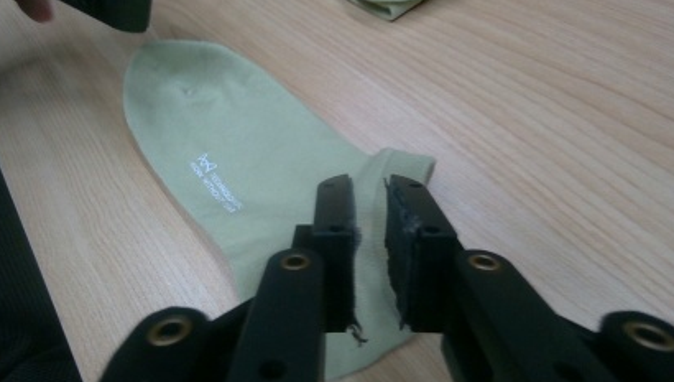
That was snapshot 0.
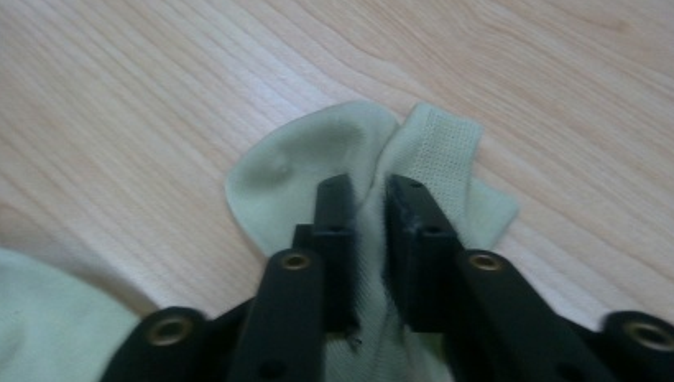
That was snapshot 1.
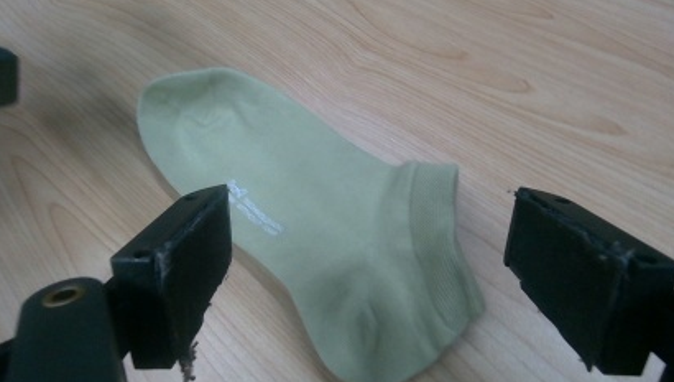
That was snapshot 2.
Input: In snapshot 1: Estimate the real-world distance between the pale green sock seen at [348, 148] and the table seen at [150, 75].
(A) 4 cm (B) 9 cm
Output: (B) 9 cm
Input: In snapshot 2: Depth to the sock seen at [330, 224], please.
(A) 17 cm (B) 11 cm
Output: (A) 17 cm
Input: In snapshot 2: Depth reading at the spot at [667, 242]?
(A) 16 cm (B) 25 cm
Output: (A) 16 cm
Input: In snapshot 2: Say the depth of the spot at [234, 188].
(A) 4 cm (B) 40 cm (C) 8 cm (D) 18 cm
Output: (D) 18 cm
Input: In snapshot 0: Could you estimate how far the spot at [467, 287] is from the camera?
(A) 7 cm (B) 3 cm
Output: (A) 7 cm
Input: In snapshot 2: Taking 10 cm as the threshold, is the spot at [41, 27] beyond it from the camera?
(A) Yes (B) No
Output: (A) Yes
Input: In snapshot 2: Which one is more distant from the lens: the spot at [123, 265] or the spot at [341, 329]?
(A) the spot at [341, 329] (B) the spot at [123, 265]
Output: (A) the spot at [341, 329]
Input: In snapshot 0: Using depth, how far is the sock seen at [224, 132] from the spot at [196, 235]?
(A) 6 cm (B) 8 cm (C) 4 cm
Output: (A) 6 cm
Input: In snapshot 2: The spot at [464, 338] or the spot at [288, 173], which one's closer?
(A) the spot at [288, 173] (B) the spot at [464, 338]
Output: (B) the spot at [464, 338]
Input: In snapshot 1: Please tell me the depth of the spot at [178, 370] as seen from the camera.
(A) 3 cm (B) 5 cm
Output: (B) 5 cm
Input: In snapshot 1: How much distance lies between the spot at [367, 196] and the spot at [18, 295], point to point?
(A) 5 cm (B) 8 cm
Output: (B) 8 cm
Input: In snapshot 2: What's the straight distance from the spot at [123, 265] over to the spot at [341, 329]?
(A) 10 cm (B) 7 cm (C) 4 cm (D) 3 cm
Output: (A) 10 cm
